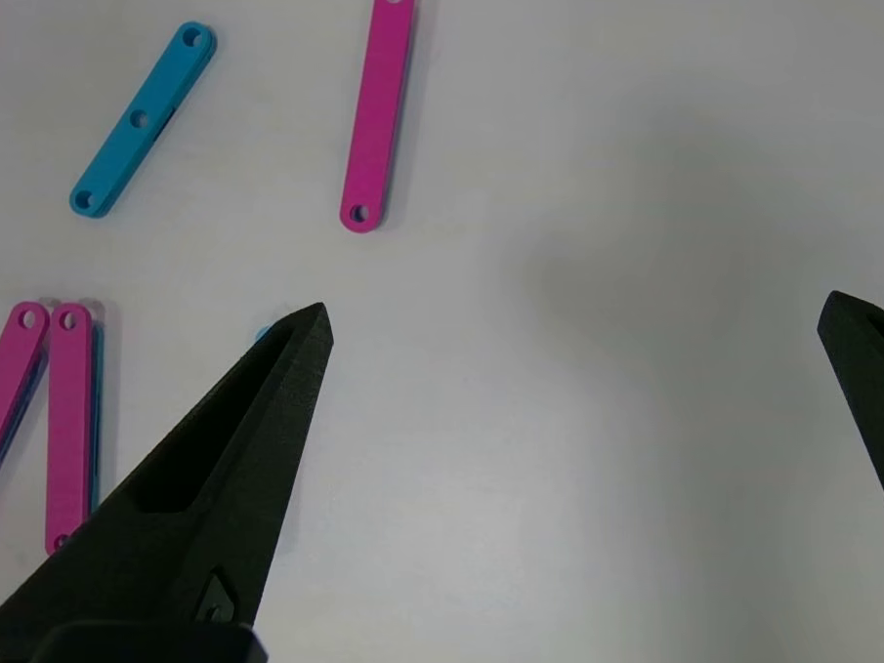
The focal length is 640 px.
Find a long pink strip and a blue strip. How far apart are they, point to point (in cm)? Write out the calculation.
Long pink strip: at (68, 480), depth ≈ 31.7 cm
Blue strip: at (190, 51), depth ≈ 32.6 cm
Difference across the image ≈ 22.7 cm
Depth difference = 32.6 - 31.7 = 0.9 cm
Total distance = √(difference across the image² + depth difference²) = √(22.7² + 0.9²) = 22.7 cm
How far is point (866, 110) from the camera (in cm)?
31.2
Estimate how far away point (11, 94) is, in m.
0.342
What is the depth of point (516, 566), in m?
0.309
